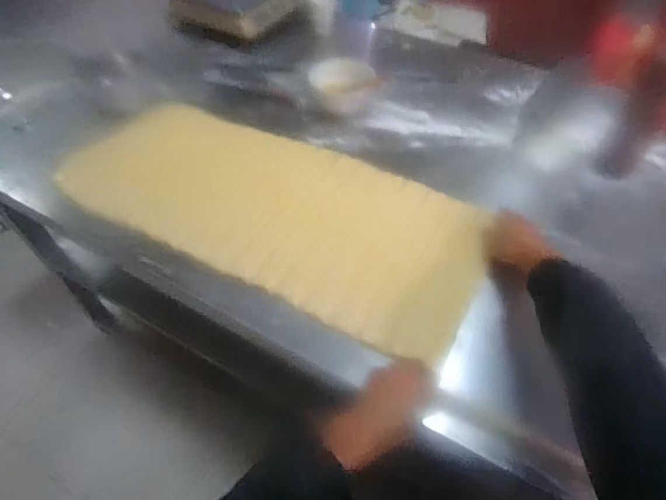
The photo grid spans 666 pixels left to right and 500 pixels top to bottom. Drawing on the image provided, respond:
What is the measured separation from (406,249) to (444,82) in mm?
614

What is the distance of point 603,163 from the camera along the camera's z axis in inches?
33.10

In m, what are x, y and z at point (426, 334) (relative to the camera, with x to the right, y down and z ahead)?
(0.142, 0.128, 0.636)

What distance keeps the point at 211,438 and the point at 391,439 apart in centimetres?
116.1

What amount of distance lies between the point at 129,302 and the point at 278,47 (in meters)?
0.921

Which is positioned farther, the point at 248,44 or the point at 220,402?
the point at 220,402

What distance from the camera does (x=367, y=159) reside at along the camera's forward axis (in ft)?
3.011

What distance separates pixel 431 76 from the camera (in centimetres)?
117.1

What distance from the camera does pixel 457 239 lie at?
0.725 m

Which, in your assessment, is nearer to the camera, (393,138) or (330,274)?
(330,274)

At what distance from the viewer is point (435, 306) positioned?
0.662 metres

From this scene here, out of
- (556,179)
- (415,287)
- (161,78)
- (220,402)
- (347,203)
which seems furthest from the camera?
(220,402)

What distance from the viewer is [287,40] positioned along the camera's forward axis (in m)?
1.237

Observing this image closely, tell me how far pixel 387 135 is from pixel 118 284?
955 millimetres

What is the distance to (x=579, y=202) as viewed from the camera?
0.840m

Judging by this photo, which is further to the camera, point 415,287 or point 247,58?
point 247,58

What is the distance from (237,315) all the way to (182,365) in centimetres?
95.5

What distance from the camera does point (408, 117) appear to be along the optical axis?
1007 mm

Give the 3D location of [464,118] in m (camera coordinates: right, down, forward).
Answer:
(0.317, -0.316, 1.011)

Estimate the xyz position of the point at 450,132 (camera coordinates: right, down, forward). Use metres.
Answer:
(0.273, -0.273, 0.975)

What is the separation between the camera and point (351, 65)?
98.5cm

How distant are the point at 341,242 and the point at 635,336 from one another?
43.7cm

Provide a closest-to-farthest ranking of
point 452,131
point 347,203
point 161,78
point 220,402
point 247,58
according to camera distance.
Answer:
point 347,203
point 452,131
point 161,78
point 247,58
point 220,402
